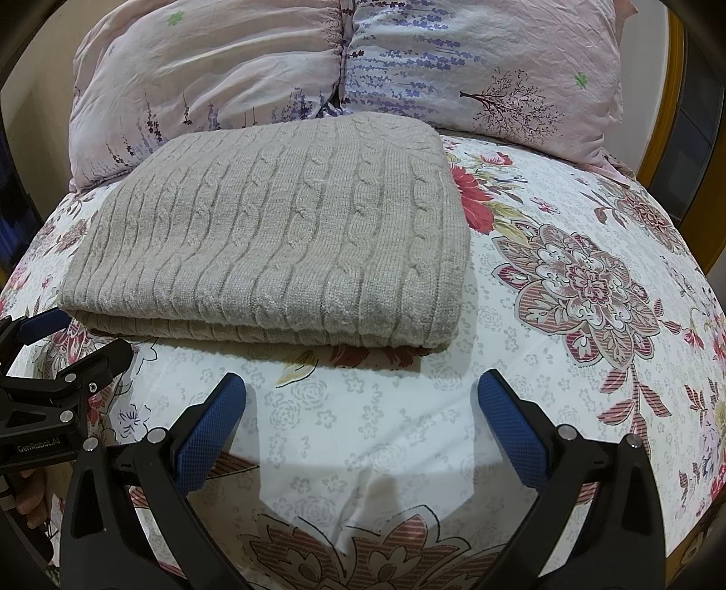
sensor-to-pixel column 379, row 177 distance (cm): 12.8
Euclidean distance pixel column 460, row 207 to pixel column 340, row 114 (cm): 28.5
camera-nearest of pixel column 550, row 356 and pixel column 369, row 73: pixel column 550, row 356
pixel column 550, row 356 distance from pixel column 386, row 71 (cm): 34.6
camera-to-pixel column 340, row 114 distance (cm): 30.8
